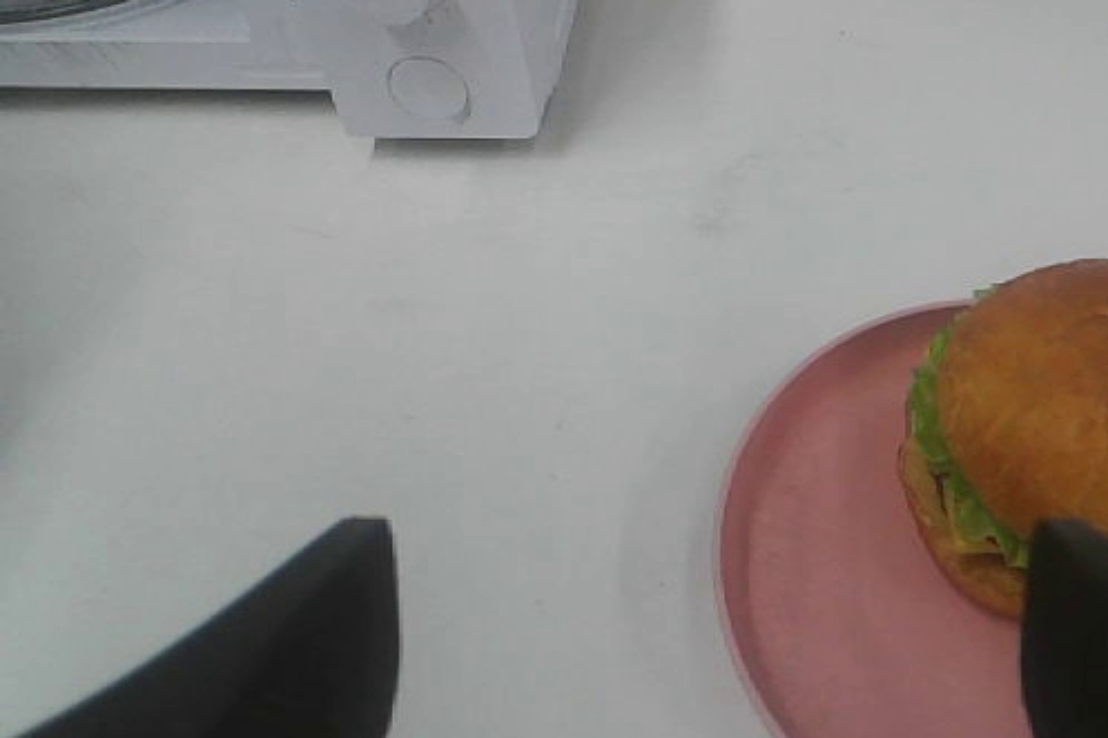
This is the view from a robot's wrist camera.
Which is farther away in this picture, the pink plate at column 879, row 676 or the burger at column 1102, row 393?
the pink plate
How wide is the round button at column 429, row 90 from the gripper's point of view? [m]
about 0.037 meters
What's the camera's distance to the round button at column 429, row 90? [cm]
about 50.8 centimeters
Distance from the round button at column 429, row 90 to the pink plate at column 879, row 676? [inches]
about 12.7 inches
